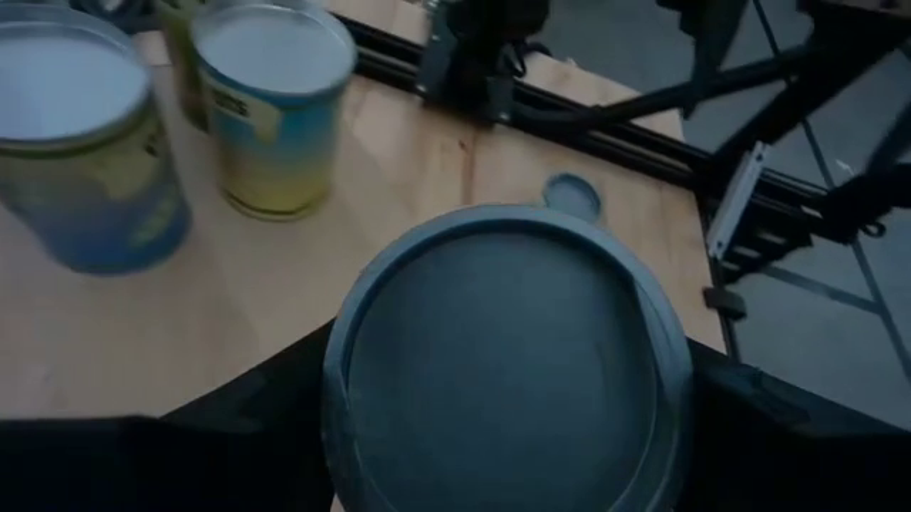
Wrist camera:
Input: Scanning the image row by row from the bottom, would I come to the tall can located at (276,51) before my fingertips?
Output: no
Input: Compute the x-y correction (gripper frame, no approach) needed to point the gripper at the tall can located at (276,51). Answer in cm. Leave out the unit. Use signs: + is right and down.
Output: -9.0, -7.3
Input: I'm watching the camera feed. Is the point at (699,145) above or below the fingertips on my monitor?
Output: above
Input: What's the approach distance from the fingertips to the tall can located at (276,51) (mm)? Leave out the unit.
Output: 123
